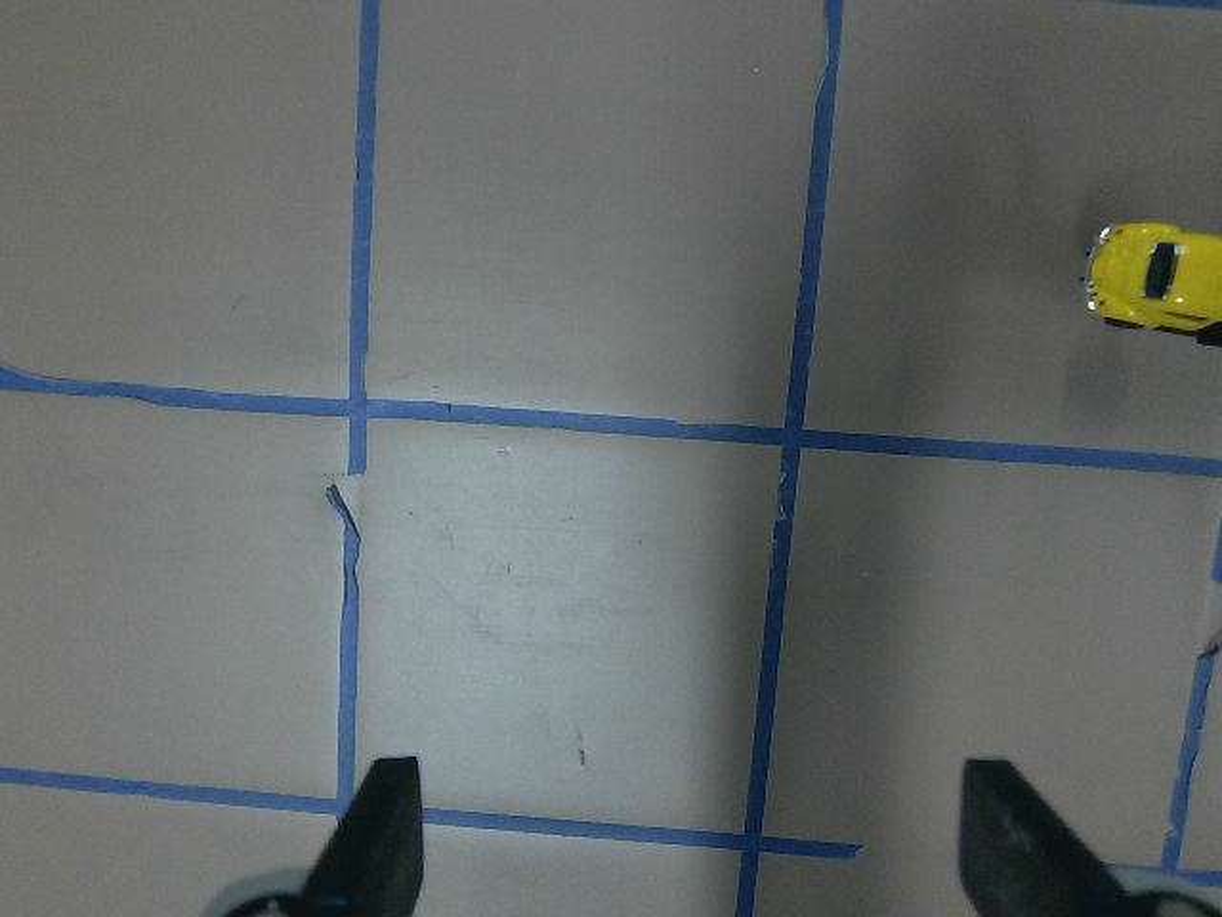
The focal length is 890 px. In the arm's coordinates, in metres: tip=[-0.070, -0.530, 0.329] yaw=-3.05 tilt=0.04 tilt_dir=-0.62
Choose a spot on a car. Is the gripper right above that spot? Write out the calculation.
Car: at (1152, 276)
Going straight down, the gripper lands at: (662, 513)
Gap right in the image ≈ 0.225 m
Gap up in the image ≈ 0.118 m
Image right, in the arm's axes = (cos(yaw), sin(yaw)) = (cos(-3.05), sin(-3.05)) = (-0.996, -0.091)
Image up, in the arm's axes = (-sin(yaw), cos(yaw)) = (0.091, -0.996)
Move = gap right × image right + gap up × image up = 0.225 × (-0.996, -0.091) + 0.118 × (0.091, -0.996) = (-0.213, -0.138) m
Target = tip + move = (-0.070, -0.530) + (-0.213, -0.138) = (-0.283, -0.668) m
Length of the move = √((-0.213)² + (-0.138)²) = 0.254 m
Lined up (within 0.02 m)? 0.254 ≥ 0.02, so no
